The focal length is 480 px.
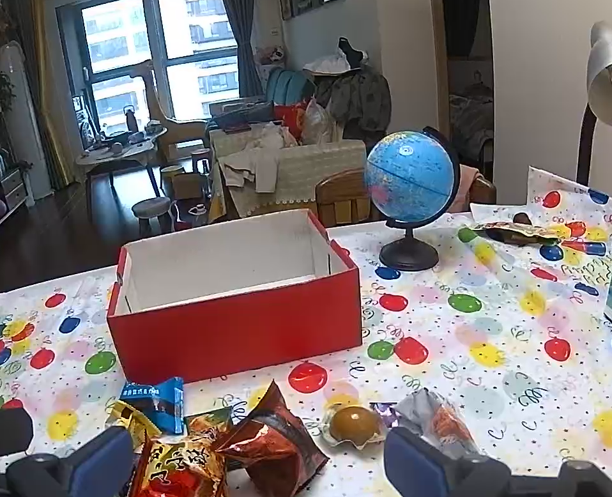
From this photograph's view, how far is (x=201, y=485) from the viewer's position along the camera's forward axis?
33.4 cm

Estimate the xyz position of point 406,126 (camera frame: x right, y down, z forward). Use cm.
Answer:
(52.5, -64.4, 239.6)

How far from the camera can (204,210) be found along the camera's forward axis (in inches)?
105.95

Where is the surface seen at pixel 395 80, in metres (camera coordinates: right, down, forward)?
(0.457, -0.860, 2.291)

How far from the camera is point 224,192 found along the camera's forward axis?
2335mm

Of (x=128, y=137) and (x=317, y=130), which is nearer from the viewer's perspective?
(x=317, y=130)

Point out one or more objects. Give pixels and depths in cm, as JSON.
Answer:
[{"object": "round brown snack", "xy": [352, 424], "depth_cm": 41.7}]

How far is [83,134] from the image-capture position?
15.711 feet

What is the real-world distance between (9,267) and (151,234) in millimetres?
1062

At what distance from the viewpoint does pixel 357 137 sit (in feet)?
7.778

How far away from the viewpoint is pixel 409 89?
2.324 m

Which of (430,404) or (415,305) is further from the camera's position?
(415,305)

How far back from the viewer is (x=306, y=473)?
364 millimetres

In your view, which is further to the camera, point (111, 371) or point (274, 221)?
point (274, 221)

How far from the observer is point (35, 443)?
0.436m

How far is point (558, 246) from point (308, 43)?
3315mm

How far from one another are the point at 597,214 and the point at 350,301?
0.548 meters

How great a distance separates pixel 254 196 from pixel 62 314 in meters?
1.620
